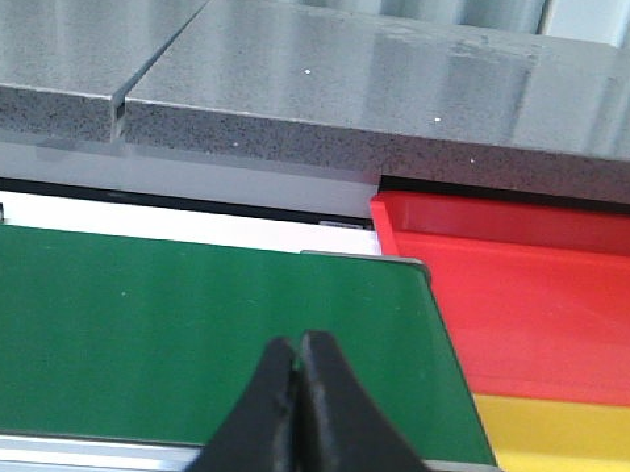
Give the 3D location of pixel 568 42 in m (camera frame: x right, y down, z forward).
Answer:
(0.401, -0.306, 1.031)

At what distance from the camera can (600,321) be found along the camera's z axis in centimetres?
49.0

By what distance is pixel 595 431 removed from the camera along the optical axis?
358 millimetres

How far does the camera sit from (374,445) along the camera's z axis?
7.9cm

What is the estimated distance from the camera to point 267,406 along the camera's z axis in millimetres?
88

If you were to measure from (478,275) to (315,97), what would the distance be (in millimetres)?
209

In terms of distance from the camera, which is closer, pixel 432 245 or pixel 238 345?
pixel 238 345

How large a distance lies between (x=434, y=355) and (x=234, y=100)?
1.006ft

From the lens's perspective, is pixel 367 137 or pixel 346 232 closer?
pixel 367 137

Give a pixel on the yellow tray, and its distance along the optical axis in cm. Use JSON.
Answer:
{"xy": [614, 468], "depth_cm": 35.8}

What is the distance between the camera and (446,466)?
25.5cm

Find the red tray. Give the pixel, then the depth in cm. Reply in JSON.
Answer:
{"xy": [562, 289], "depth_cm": 52.1}

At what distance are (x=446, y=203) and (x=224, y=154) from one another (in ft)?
0.632

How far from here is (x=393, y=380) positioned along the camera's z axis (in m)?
0.295

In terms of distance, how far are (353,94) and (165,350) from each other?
1.234ft

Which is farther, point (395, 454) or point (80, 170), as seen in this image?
point (80, 170)

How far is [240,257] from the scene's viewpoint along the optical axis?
36.8cm

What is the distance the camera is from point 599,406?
356 millimetres

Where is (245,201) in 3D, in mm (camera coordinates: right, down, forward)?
(-61, -30, 566)
